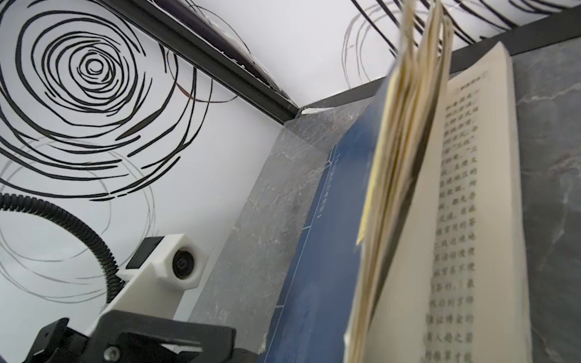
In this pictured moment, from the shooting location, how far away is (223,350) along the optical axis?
159mm

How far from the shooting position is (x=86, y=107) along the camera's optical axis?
486mm

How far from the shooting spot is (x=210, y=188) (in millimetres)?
534

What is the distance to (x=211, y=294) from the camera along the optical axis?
417mm

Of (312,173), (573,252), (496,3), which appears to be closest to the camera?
(573,252)

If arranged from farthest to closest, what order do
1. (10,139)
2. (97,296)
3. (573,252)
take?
(97,296) → (10,139) → (573,252)

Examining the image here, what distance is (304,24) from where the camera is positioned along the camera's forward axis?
1.121ft

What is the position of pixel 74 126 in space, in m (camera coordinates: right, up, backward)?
(-0.283, 0.066, -0.482)

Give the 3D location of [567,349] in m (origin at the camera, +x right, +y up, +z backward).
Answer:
(0.079, -0.045, -0.085)

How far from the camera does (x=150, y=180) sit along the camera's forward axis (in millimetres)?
512

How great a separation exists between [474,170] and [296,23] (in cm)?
27.0

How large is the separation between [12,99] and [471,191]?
1.778 ft

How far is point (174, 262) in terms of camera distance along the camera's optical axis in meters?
0.241

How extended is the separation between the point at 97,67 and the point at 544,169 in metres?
0.527

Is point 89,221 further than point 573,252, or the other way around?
point 89,221

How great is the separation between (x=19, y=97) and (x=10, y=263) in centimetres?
20.0

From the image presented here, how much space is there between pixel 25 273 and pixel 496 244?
1.838 ft

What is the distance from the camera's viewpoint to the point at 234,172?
21.41 inches

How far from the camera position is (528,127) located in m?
0.130

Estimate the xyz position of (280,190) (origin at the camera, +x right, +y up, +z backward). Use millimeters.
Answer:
(-10, -11, -372)

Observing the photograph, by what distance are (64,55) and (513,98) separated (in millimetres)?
525

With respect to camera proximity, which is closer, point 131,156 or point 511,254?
point 511,254

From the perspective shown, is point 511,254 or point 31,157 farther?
point 31,157
